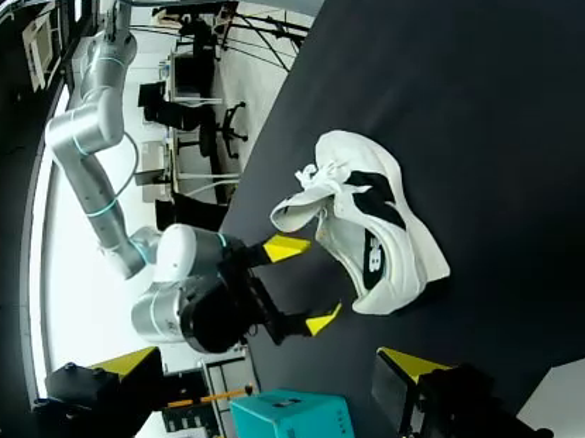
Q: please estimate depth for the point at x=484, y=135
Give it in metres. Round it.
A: The camera is 0.27m from the point at x=484, y=135.
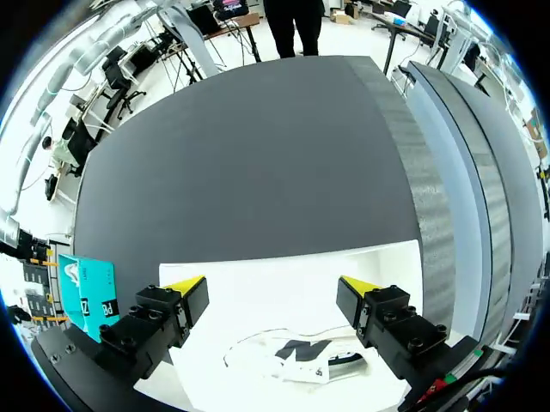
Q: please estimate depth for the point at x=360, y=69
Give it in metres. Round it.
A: The camera is 0.44m from the point at x=360, y=69.
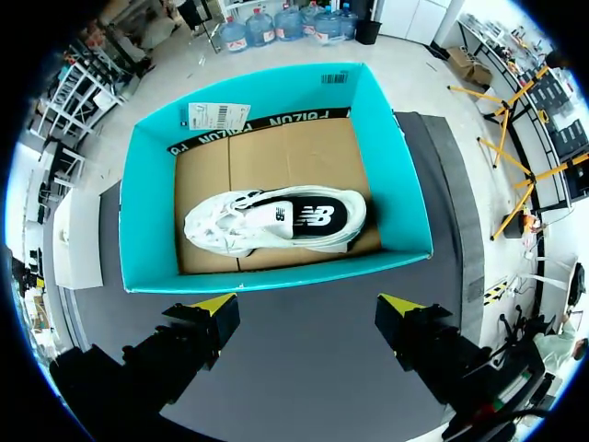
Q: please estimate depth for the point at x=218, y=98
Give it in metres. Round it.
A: The camera is 0.23m from the point at x=218, y=98.
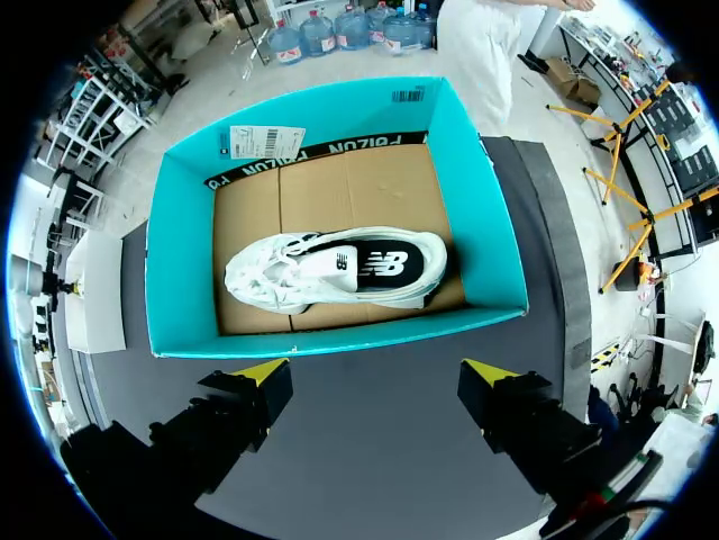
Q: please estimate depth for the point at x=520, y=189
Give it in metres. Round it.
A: The camera is 0.35m from the point at x=520, y=189.
